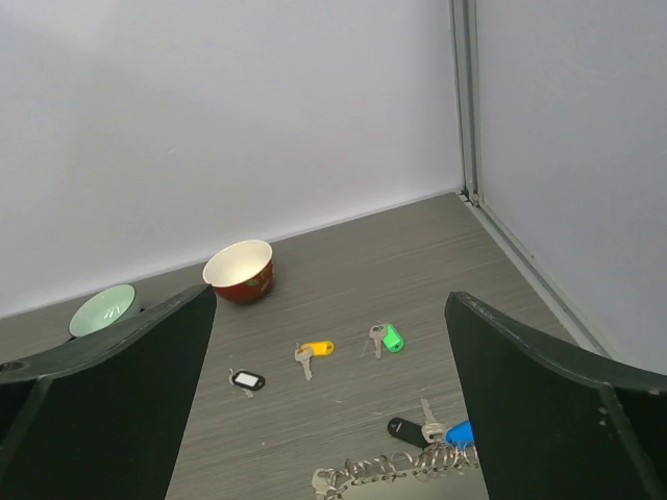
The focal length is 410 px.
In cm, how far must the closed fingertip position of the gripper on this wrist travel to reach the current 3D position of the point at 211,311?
4.4

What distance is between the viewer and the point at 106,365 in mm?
82

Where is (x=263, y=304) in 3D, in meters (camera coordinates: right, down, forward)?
(-0.113, 0.087, 0.643)

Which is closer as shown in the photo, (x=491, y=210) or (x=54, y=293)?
(x=491, y=210)

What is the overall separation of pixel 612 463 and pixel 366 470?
38.6cm

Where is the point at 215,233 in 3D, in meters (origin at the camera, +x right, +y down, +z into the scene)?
(-0.234, -0.031, 0.797)

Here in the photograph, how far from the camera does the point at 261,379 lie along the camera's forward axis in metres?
0.52

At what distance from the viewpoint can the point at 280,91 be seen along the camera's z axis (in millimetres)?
666

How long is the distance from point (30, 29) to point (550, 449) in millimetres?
779

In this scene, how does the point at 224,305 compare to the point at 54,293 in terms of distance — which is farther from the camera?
the point at 54,293

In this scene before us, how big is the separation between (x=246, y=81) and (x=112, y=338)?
2.080 ft

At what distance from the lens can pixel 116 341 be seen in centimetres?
9.2

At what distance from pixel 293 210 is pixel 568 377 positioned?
0.73 meters

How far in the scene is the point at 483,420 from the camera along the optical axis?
114 millimetres

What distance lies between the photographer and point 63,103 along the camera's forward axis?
637 millimetres

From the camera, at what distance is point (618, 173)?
37.7 centimetres

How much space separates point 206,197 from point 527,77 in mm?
550

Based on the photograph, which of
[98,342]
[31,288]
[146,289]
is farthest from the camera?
[31,288]

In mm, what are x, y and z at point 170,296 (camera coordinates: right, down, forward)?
(-294, 84, 725)

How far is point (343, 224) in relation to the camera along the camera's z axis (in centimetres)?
77.2

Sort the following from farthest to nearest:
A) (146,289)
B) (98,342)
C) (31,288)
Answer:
(31,288)
(146,289)
(98,342)

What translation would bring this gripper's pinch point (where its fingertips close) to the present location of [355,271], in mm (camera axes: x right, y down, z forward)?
(36, 17, 502)

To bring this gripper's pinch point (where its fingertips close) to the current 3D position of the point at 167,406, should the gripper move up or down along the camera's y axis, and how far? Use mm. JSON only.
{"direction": "down", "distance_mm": 26}

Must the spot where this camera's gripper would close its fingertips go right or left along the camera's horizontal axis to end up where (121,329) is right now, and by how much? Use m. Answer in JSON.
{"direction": "left", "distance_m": 0.050}

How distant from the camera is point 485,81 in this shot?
62.6 centimetres

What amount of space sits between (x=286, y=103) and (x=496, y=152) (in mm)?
352
